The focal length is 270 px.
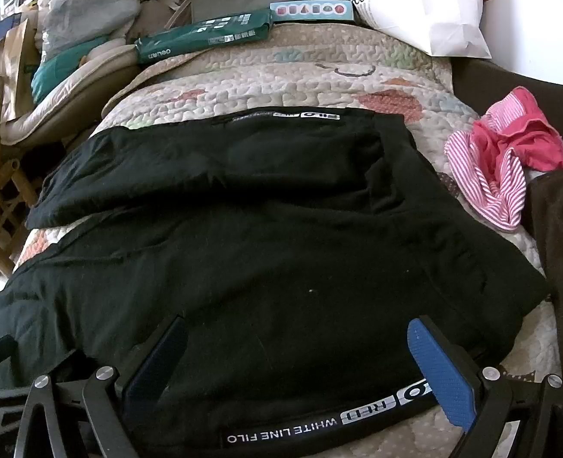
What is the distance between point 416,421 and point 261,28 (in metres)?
0.634

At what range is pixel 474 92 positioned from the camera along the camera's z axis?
35.7cm

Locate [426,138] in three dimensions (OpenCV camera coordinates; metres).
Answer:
(0.168, -0.108, 0.265)

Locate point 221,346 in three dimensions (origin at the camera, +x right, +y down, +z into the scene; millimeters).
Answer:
(-34, 64, 134)

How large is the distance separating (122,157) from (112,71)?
0.400 metres

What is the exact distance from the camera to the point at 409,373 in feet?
0.379

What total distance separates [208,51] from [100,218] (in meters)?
0.484

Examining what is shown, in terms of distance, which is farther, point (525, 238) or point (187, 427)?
point (525, 238)

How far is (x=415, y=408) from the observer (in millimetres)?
102

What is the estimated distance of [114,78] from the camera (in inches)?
18.19

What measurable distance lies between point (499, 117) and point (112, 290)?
46.9cm

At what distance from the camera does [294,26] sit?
0.485 m

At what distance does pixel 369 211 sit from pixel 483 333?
0.390 feet

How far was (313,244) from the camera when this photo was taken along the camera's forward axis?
0.573 feet

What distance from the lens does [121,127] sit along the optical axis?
0.991ft

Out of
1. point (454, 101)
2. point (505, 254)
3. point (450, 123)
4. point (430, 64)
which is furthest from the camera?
point (430, 64)

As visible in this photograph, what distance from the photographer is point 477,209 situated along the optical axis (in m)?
0.194

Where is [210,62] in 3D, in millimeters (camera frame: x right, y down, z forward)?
(-164, -372, 495)

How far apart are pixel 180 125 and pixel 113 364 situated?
11.06 inches

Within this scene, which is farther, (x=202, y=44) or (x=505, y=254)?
(x=202, y=44)

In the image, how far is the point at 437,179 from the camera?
189 millimetres

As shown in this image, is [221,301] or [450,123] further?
[450,123]

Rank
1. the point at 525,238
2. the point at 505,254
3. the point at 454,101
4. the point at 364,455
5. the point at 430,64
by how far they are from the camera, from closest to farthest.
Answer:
1. the point at 364,455
2. the point at 505,254
3. the point at 525,238
4. the point at 454,101
5. the point at 430,64
